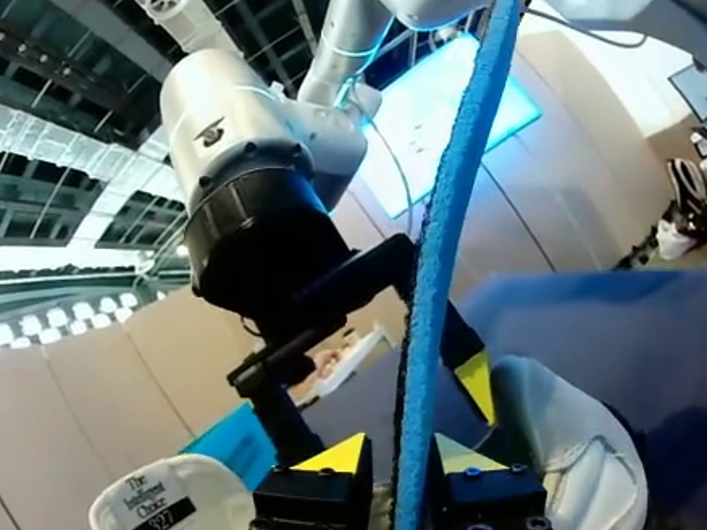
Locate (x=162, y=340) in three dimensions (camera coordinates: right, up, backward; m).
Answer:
(-1.479, -0.517, -2.271)

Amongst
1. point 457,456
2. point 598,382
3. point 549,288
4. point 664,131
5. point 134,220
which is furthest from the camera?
point 134,220

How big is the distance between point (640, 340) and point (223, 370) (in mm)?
2696

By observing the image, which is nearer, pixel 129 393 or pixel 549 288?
pixel 549 288

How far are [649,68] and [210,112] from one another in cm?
302.1

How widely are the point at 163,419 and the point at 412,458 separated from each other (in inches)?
100.15

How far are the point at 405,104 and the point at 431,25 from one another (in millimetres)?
1607

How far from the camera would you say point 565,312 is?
1.238 ft

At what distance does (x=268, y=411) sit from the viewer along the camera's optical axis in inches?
7.16

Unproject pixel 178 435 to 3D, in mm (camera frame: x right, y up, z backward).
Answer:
(-1285, -1135, -1965)

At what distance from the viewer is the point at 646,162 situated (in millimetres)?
1878

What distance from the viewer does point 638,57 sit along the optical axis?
157.9 centimetres

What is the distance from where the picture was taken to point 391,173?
1.88 meters

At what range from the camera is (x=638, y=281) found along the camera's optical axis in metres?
0.29

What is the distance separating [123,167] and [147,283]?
2513mm

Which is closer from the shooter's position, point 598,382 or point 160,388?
point 598,382

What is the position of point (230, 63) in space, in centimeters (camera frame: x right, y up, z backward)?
(-11.2, 17.6, -24.7)

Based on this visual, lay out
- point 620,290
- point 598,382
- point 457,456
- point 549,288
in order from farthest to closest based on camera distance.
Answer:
1. point 549,288
2. point 620,290
3. point 598,382
4. point 457,456

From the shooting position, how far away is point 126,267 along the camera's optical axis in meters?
5.29

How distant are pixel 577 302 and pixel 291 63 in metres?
5.36

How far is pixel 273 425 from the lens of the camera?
0.588ft

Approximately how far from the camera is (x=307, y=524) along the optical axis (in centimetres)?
6.3
